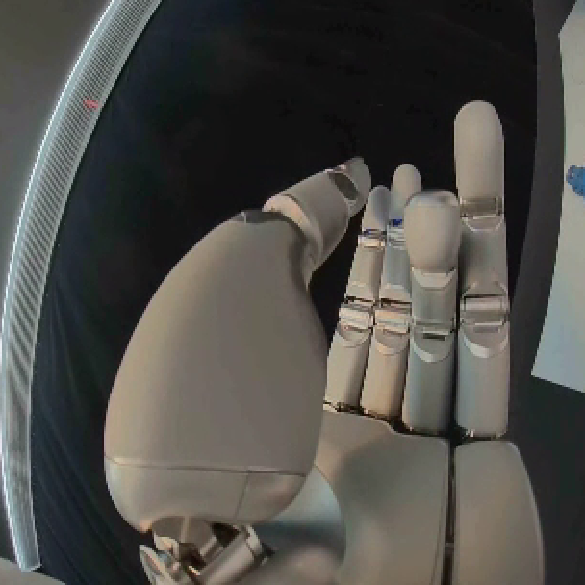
> Check which of point (349, 89) and point (170, 68) is farther from the camera.
point (170, 68)
> I'd like to know the distance between point (170, 68) and point (122, 287).
712 mm
> Estimate depth: point (74, 226).
997 mm
> When you look at this picture and think about how far things are from the camera, which would you say is nearer, point (285, 12) or point (137, 254)?
point (285, 12)
> What's the depth of point (476, 60) in this frame?
482 mm
> What's the distance to point (122, 287) from the camera position?
865 mm
> Find the distance between point (137, 254) and point (476, 60).
1185 mm
